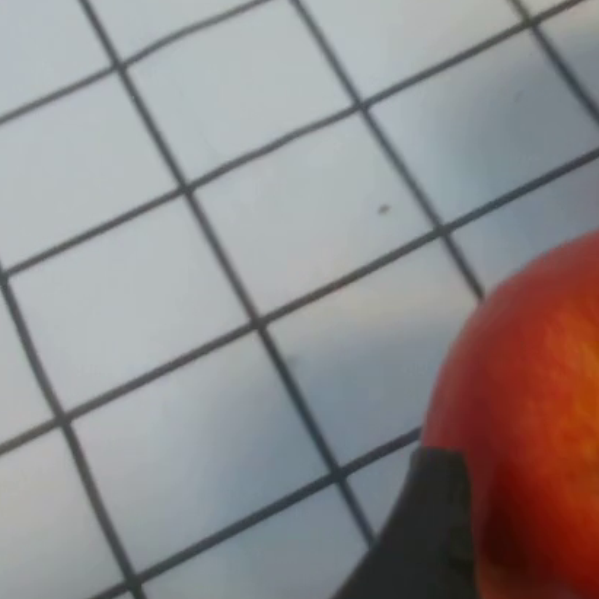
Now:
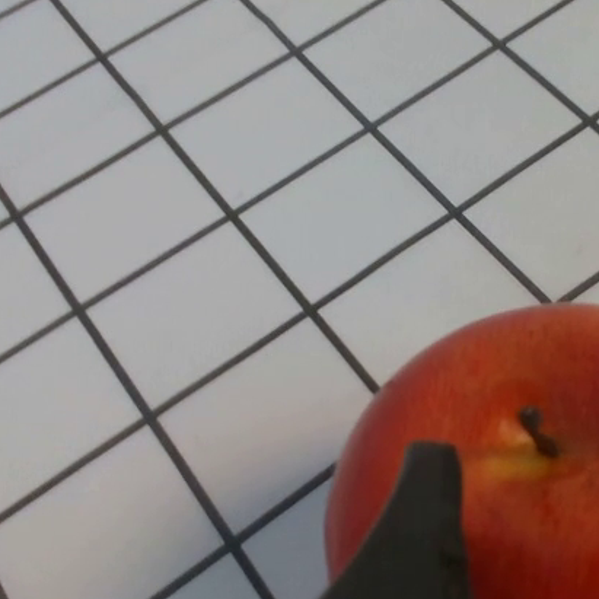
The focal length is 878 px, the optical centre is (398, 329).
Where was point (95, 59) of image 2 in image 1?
out of view
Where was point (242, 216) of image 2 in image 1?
out of view
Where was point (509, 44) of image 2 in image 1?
out of view
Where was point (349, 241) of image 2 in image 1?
out of view
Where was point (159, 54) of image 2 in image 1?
out of view
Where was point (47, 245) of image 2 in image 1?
out of view
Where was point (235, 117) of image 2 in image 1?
out of view
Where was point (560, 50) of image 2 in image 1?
out of view
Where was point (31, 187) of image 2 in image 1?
out of view
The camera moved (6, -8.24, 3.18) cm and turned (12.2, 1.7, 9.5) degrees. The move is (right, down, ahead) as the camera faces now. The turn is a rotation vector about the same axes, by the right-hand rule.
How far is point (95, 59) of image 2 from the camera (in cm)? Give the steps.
Same point in image 1: out of view, so can't triangulate
Estimated depth ≈ 29.0 cm
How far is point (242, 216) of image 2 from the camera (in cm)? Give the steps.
Same point in image 1: out of view, so can't triangulate
Estimated depth ≈ 25.4 cm
